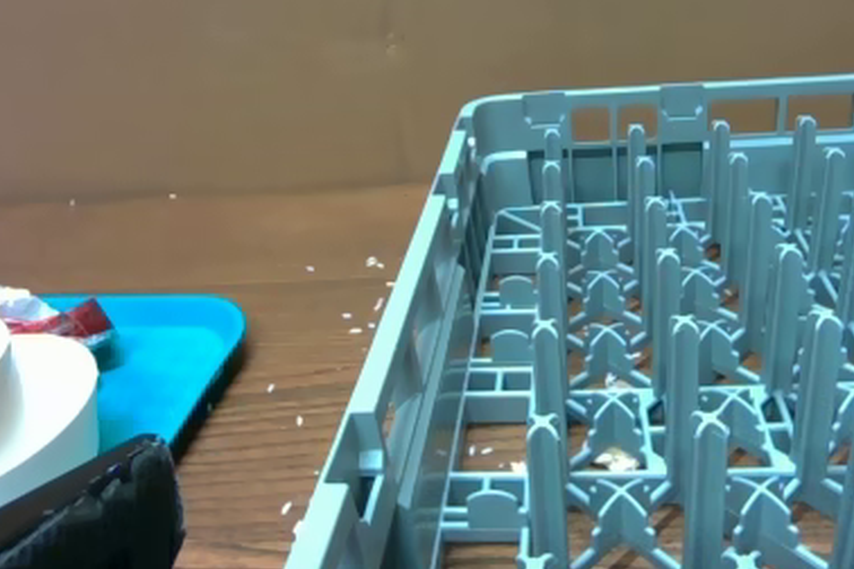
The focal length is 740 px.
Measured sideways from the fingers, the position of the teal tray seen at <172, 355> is 21.0 centimetres left.
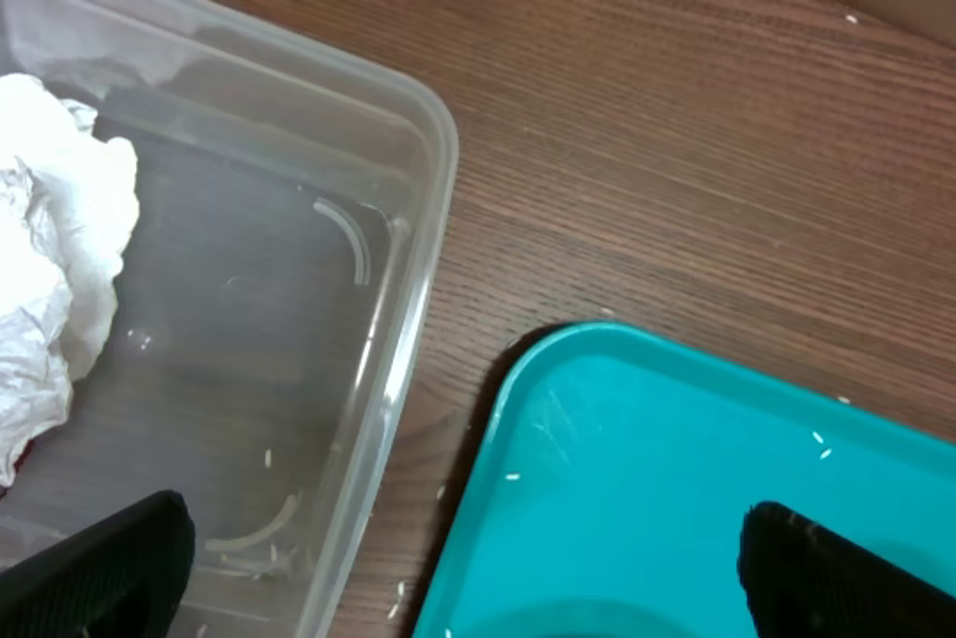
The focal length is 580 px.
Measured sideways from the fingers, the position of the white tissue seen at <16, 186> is 14.6 centimetres left.
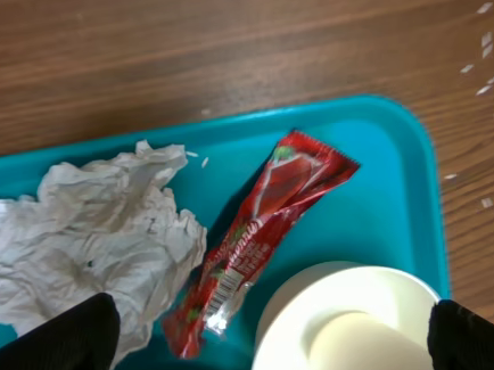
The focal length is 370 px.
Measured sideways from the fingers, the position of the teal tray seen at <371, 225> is 6.3 centimetres right.
